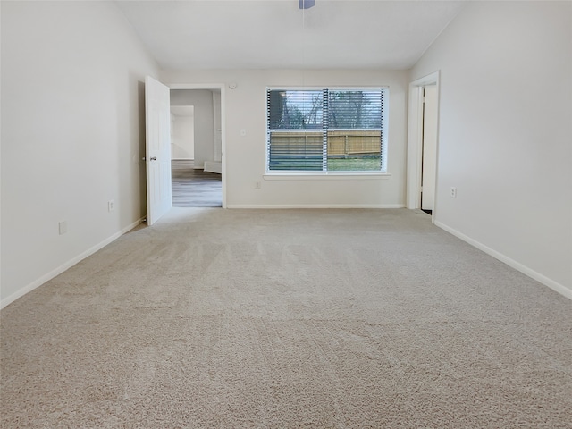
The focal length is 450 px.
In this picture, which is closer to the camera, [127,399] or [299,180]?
[127,399]

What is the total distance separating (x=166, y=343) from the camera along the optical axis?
2.31m

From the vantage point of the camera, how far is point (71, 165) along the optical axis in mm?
3811

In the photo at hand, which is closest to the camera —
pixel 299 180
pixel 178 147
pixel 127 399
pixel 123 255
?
pixel 127 399

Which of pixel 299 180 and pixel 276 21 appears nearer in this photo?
pixel 276 21

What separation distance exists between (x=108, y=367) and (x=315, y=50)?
17.0 ft

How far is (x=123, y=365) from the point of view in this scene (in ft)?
6.81

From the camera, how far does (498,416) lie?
5.55 feet

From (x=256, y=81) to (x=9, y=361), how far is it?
5.42m

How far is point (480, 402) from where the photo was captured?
1.78m

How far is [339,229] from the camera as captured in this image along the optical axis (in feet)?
17.5

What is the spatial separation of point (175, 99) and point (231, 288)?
11503 mm

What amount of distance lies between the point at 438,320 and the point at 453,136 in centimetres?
306

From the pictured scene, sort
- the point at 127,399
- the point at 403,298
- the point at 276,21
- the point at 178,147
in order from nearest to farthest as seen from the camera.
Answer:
the point at 127,399 → the point at 403,298 → the point at 276,21 → the point at 178,147

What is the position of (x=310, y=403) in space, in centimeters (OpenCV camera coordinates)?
(10, 76, 178)

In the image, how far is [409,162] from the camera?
6848 mm

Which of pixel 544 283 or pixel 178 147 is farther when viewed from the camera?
pixel 178 147

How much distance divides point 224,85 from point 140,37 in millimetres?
1443

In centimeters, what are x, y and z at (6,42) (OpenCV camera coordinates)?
(-179, -111, 286)

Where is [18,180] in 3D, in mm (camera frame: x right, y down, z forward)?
(-1803, -232, 2998)

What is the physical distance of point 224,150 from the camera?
6.83 metres

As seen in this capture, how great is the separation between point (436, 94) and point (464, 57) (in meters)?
1.29

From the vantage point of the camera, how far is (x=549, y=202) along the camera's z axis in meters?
3.31
